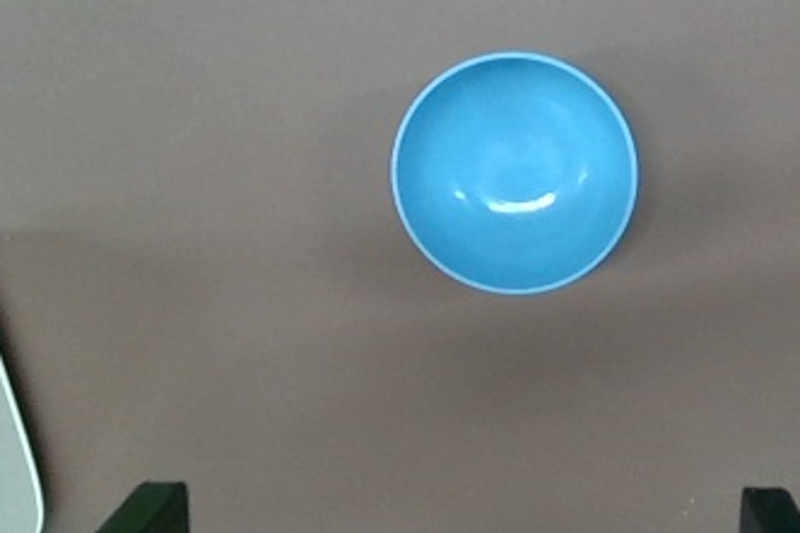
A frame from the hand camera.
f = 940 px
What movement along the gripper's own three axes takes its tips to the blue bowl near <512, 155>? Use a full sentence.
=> For the jaws to reach the blue bowl near <512, 155>, they need to travel 0.0 cm to the right, 2.8 cm up and 38.8 cm forward.
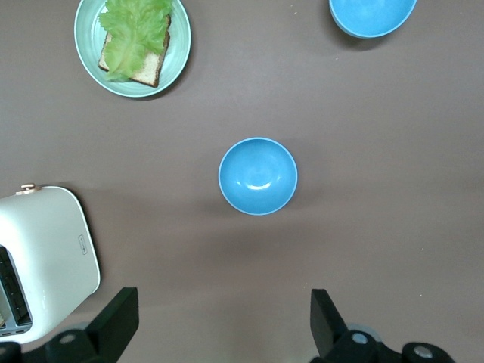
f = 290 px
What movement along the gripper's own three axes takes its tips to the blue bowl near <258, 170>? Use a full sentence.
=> For the jaws to reach the blue bowl near <258, 170>, they need to travel 3.5 cm to the right, 5.5 cm up and 37.8 cm forward.
